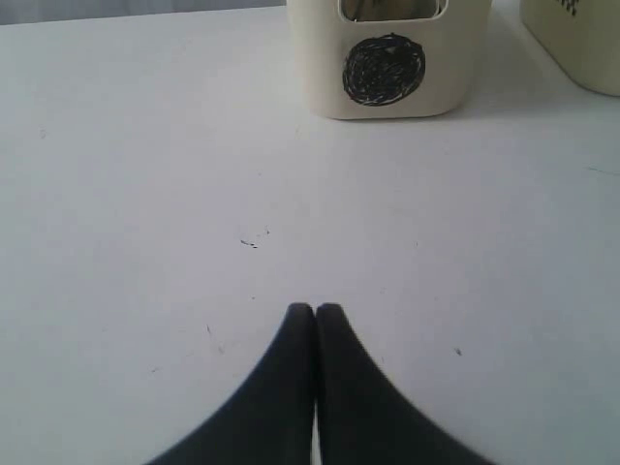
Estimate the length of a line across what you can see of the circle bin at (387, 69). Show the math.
Actual size ≈ 15.2 cm
Opposite edges: (296, 59), (478, 59)
Size in the image = 478 - 296 = 182 px
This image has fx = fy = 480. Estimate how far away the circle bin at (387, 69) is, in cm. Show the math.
Depth = focal length × actual size / size in the image = 480 × 15.2 / 182 = 40.1 cm
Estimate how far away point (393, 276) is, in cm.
29.2
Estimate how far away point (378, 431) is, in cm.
6.7
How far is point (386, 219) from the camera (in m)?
0.331
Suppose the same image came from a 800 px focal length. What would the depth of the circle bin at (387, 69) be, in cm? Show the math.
Depth = focal length × actual size / size in the image = 800 × 15.2 / 182 = 66.8 cm
